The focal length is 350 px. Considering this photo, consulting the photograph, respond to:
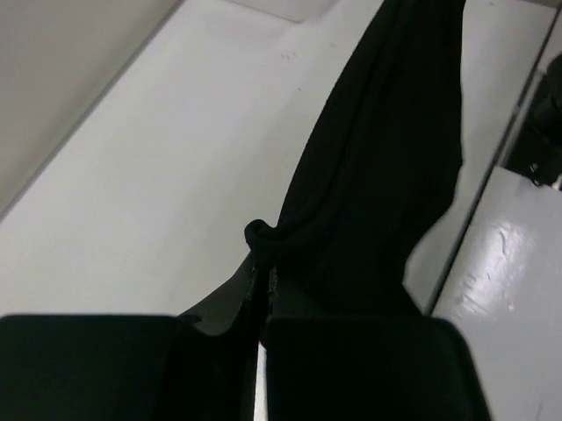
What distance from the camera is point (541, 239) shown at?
18.95 inches

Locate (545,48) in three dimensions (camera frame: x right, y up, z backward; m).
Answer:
(0.461, 0.288, -0.595)

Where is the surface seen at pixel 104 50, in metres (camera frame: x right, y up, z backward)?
(-0.343, 0.318, -0.664)

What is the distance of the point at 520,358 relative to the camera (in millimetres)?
435

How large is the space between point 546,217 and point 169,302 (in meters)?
0.565

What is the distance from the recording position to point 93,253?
0.565 m

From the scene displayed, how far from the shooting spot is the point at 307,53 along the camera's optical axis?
2.145ft

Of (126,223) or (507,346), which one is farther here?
(126,223)

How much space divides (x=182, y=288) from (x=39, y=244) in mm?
276

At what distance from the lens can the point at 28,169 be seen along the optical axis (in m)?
0.636

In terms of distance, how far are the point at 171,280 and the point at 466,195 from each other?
18.50 inches

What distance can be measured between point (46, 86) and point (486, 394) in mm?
820

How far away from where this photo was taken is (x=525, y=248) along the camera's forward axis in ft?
1.573

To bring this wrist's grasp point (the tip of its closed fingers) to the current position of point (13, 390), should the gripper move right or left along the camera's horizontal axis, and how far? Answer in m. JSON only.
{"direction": "left", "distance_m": 0.017}

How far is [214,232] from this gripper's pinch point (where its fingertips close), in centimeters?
41.4

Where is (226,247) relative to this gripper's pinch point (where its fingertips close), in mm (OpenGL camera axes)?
(-78, -36, -390)

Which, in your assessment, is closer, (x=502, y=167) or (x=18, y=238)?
(x=502, y=167)

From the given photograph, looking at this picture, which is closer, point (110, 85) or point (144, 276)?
point (144, 276)

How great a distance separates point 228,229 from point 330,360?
526 millimetres

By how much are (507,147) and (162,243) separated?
567 mm

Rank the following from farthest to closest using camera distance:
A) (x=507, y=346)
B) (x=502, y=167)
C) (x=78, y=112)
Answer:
(x=78, y=112), (x=502, y=167), (x=507, y=346)

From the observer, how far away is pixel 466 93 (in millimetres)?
583

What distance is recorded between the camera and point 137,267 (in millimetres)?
547

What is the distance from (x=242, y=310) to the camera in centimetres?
8.2

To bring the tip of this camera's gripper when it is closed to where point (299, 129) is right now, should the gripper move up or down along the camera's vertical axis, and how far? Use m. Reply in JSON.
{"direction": "up", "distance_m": 0.163}

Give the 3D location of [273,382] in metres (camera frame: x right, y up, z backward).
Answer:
(-0.001, -0.015, -0.030)

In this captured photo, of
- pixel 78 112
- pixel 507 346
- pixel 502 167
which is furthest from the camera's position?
pixel 78 112
